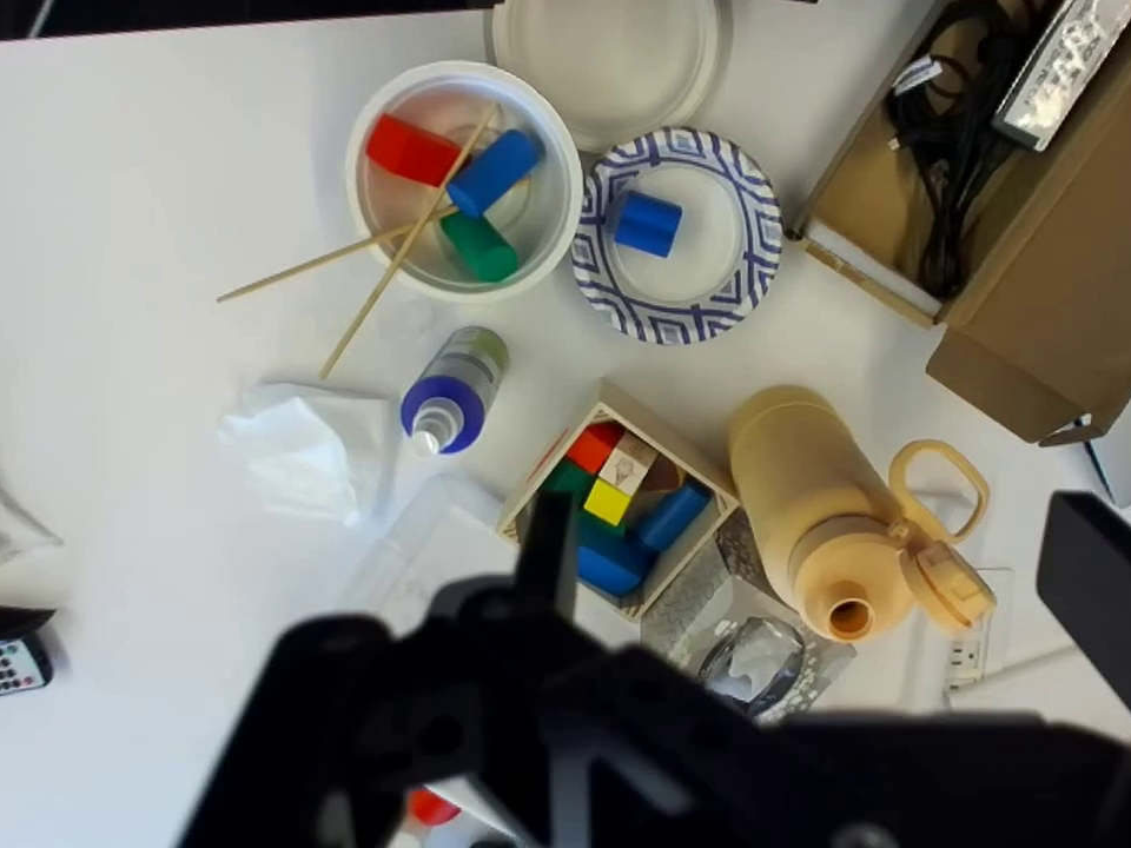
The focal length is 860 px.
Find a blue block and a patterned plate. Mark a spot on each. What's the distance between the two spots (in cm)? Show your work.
Blue block: at (504, 163), depth ~ 56.9 cm
Patterned plate: at (656, 319), depth ~ 62.8 cm
Difference across the image ~ 13.9 cm
Depth difference = 62.8 - 56.9 = 5.9 cm
Distance = sqrt(difference across the image**2 + depth difference**2) = sqrt(13.9**2 + 5.9**2) = 15.1 cm
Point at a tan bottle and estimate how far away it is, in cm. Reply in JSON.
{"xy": [855, 545], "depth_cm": 48.3}
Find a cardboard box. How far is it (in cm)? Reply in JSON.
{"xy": [1123, 216], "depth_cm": 59.7}
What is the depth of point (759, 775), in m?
0.078
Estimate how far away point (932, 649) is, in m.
0.764
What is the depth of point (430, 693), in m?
0.111
